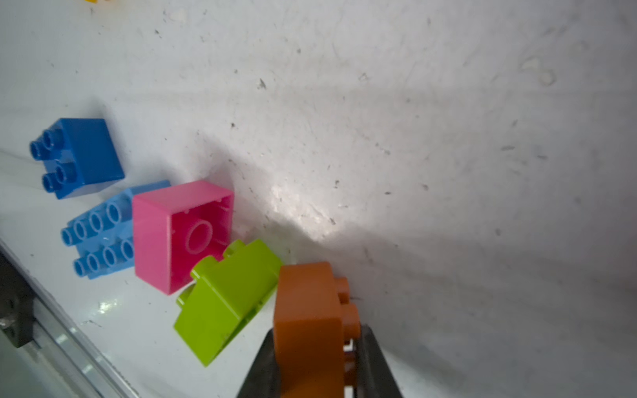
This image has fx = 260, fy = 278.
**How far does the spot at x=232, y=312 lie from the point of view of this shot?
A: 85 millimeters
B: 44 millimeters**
A

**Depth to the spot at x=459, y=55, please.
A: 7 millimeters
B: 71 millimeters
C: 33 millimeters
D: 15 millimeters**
B

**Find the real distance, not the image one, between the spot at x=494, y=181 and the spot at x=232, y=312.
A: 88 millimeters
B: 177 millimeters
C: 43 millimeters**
A

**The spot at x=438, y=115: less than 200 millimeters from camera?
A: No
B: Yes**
B

